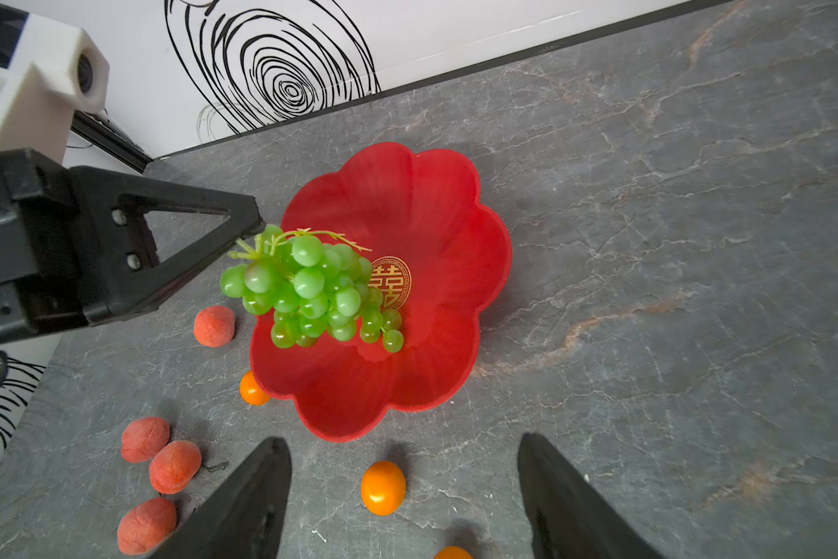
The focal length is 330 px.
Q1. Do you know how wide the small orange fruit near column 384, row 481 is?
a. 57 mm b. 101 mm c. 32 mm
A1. c.

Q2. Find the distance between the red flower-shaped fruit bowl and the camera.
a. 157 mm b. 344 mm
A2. b.

